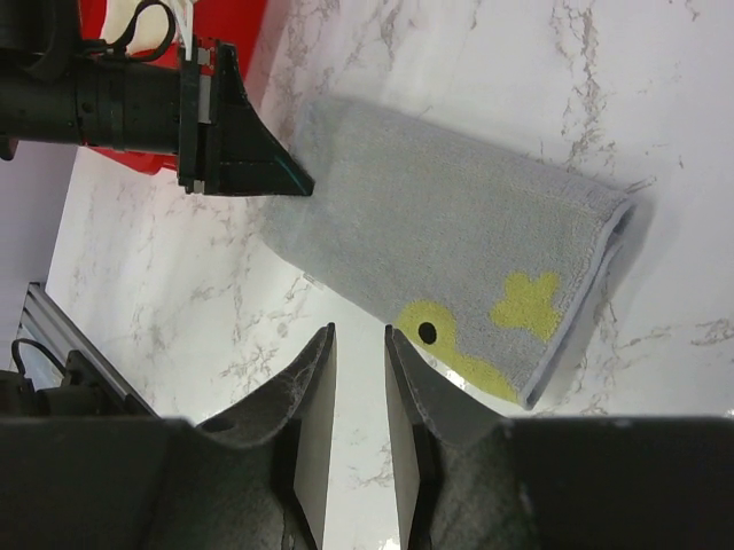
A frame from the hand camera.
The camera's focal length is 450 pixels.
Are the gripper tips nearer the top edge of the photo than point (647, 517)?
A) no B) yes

B)

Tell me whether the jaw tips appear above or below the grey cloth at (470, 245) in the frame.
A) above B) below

B)

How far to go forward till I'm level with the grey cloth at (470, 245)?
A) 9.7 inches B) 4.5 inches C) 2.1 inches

B)

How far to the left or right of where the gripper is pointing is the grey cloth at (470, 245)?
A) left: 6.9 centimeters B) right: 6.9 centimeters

B)

